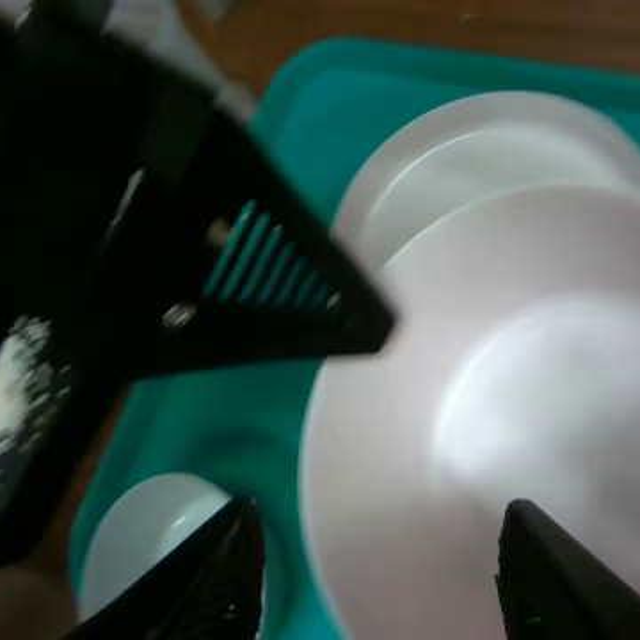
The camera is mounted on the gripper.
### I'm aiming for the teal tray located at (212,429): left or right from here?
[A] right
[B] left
[B] left

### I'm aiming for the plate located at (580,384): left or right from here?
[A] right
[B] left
[A] right

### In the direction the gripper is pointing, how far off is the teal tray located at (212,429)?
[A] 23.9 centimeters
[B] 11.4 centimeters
[A] 23.9 centimeters

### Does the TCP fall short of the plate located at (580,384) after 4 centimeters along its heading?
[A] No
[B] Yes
[B] Yes

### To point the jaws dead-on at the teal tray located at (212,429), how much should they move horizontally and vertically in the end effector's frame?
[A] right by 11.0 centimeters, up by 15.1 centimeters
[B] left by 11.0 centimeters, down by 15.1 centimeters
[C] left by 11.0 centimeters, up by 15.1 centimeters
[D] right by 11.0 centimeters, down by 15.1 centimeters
[B] left by 11.0 centimeters, down by 15.1 centimeters

